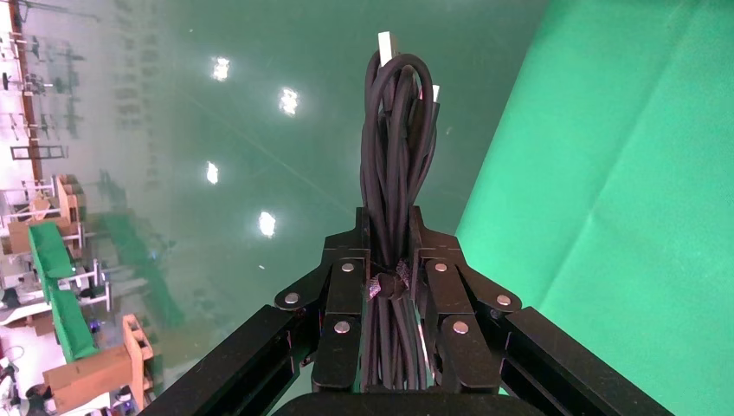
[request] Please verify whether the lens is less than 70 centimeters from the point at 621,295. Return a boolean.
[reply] True
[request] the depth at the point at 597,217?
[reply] 34.6 centimeters, roughly.
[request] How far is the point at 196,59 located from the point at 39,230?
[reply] Looks like 267.6 centimeters.
